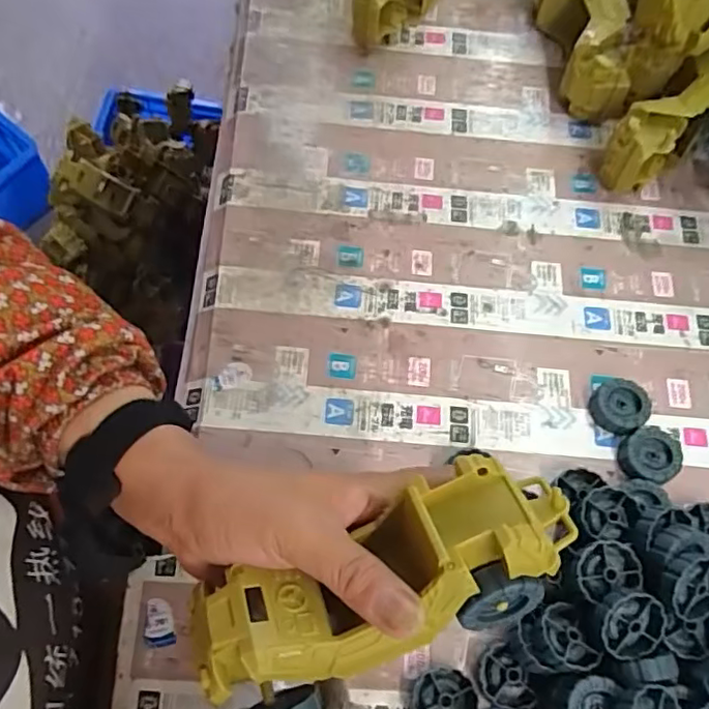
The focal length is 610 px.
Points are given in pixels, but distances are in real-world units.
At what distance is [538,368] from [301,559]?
270mm

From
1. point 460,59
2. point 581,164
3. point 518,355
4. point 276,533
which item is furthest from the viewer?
point 460,59

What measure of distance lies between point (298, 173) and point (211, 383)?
203 millimetres

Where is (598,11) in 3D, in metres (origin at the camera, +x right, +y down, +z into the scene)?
(0.200, -0.273, 0.568)

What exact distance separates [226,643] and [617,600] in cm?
22.5

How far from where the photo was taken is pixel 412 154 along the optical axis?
1.810 feet

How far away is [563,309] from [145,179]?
79.6cm

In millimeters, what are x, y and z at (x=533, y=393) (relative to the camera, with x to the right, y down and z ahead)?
(128, 33, 442)

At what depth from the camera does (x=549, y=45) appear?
63.8 cm

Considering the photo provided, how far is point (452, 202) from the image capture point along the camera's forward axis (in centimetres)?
52.9

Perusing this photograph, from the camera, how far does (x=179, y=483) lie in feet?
0.87

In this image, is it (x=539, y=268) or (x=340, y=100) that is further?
(x=340, y=100)

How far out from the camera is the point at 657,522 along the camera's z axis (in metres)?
0.36

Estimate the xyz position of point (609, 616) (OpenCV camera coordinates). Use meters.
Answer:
(0.144, 0.150, 0.326)

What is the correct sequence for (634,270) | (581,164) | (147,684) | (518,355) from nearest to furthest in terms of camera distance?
(147,684) → (518,355) → (634,270) → (581,164)

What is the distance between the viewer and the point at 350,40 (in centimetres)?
61.6

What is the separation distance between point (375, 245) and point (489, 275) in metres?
0.09

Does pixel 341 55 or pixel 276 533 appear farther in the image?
pixel 341 55

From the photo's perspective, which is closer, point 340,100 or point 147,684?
point 147,684

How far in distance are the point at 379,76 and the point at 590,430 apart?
1.218 feet

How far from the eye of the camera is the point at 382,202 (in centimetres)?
52.4

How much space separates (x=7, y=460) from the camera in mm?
308

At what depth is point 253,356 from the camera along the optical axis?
1.448 ft
